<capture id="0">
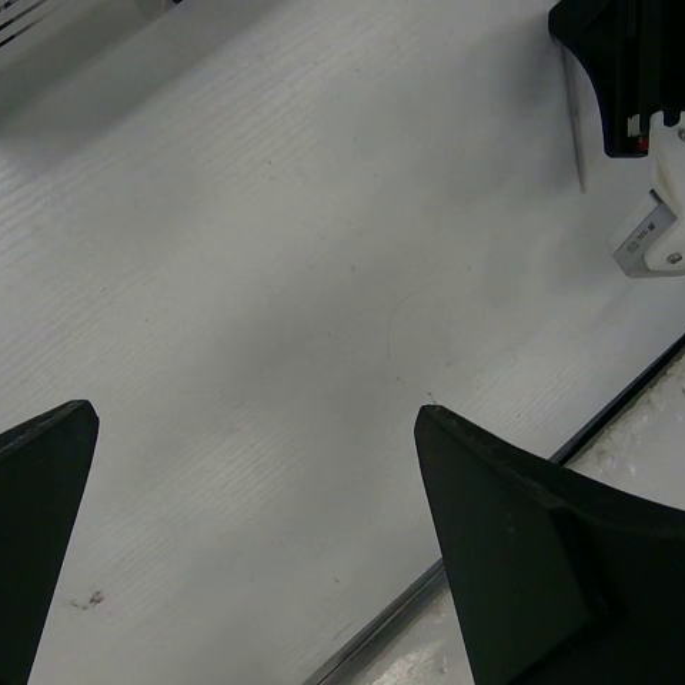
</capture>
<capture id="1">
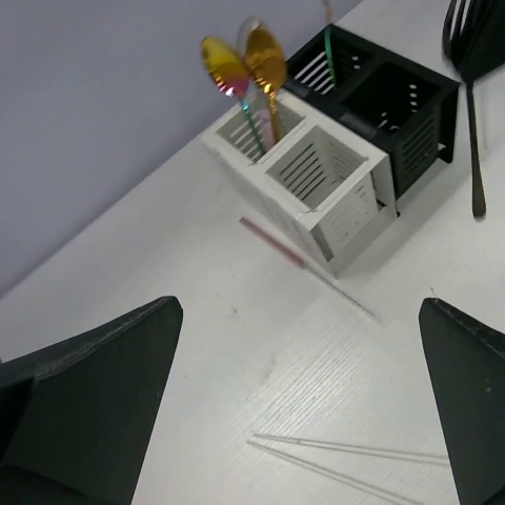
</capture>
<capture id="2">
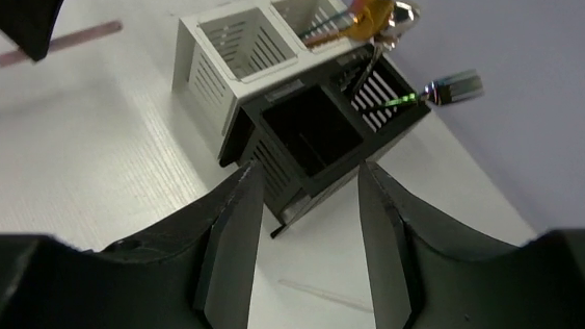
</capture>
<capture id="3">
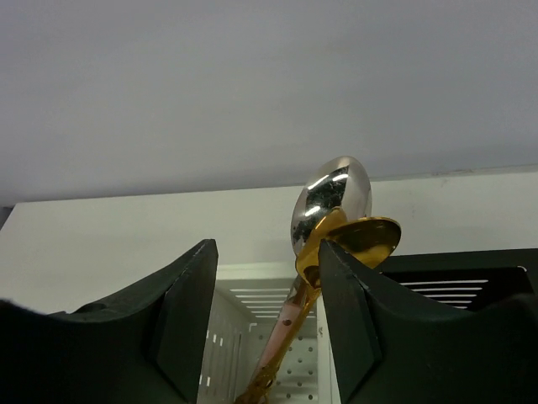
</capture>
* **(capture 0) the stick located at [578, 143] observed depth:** 0.349 metres.
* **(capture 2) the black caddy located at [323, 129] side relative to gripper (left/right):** Right.
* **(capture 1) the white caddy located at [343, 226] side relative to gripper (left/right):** Right.
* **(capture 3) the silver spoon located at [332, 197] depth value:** 0.161 metres.
